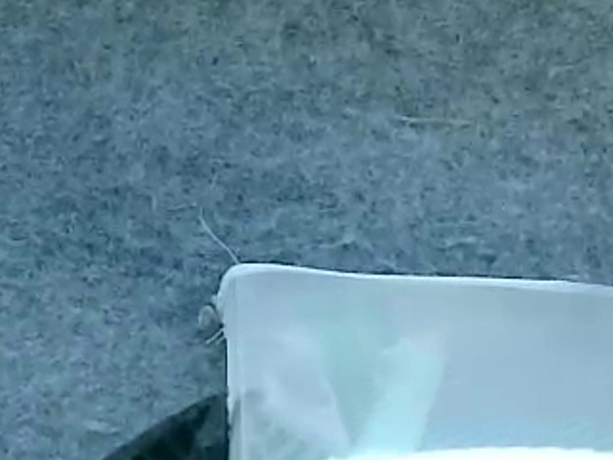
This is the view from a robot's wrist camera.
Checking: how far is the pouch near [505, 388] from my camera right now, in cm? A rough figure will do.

It's roughly 22 cm from the lens.

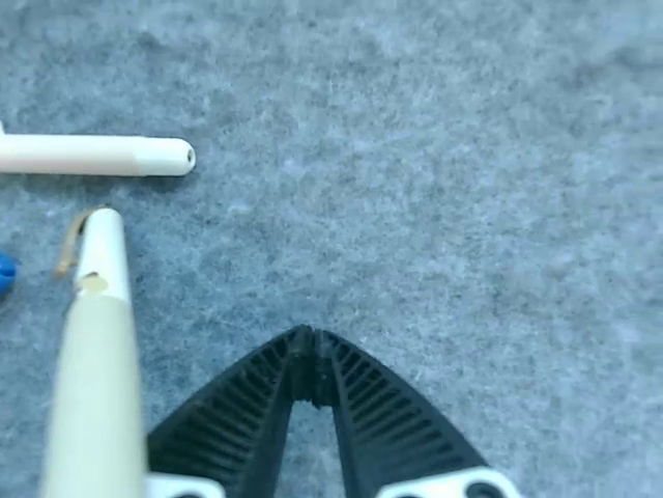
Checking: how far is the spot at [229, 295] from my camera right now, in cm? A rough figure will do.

It's roughly 14 cm from the lens.

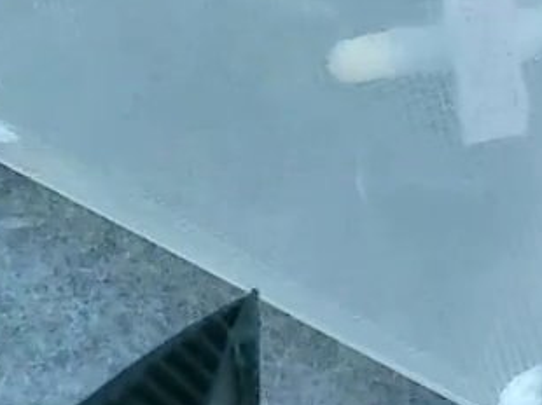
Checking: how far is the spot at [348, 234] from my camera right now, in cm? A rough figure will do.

It's roughly 21 cm from the lens.

